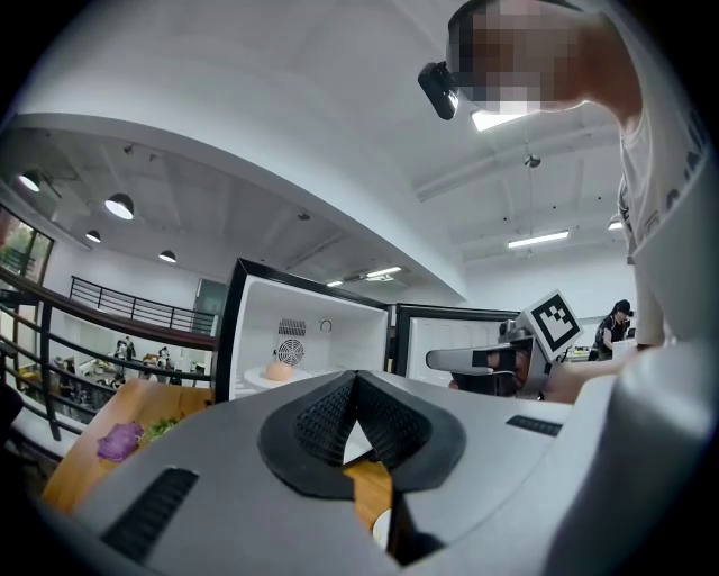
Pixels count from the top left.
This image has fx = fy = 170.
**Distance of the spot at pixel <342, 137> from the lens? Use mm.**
Around 1630 millimetres

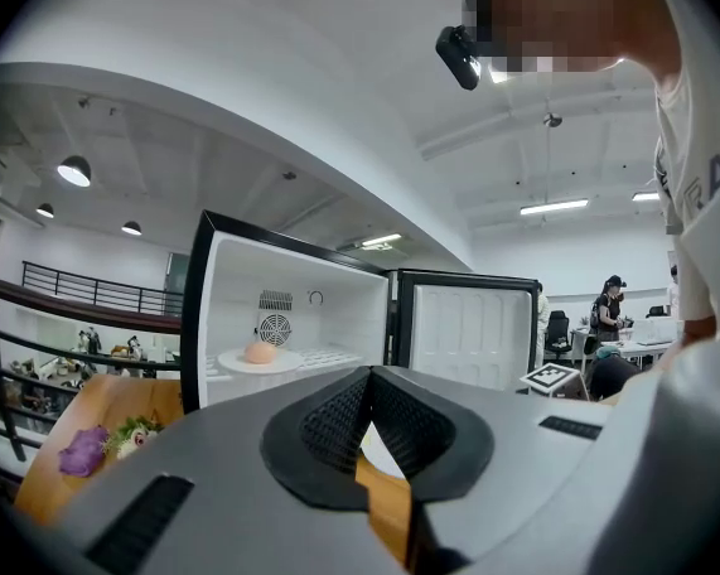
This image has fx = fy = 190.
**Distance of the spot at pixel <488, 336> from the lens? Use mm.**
Around 423 millimetres

